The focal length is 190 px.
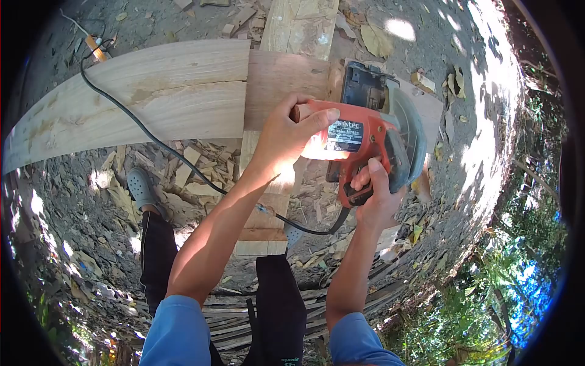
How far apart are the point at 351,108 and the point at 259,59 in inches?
8.21

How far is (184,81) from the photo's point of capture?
235 mm

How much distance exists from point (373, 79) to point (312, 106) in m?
0.18

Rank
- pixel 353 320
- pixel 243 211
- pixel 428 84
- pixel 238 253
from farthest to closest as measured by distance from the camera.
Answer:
pixel 428 84 → pixel 238 253 → pixel 353 320 → pixel 243 211

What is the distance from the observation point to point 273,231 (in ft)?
2.10

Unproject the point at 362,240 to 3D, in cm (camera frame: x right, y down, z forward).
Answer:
(12.2, 9.8, 28.3)

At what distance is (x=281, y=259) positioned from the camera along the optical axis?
757 mm

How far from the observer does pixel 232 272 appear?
938 millimetres

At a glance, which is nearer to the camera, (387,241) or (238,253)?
(238,253)

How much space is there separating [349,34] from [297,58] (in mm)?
492

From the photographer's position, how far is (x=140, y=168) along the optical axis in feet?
1.99

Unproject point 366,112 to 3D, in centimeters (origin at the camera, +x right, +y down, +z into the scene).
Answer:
(12.3, -11.0, 26.4)

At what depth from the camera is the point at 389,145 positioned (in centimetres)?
22.5

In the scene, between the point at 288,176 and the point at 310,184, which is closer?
the point at 288,176

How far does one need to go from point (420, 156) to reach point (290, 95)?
22.8 cm

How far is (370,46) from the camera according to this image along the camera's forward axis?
25.21 inches

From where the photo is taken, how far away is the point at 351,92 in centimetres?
31.4

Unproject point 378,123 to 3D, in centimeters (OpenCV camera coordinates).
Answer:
(13.1, -8.4, 24.3)

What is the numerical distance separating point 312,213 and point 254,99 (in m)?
0.67

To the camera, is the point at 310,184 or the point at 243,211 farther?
the point at 310,184

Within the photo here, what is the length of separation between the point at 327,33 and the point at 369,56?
444 millimetres

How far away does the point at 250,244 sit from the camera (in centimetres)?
57.2

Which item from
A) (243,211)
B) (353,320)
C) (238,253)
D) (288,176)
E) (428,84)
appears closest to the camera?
(243,211)
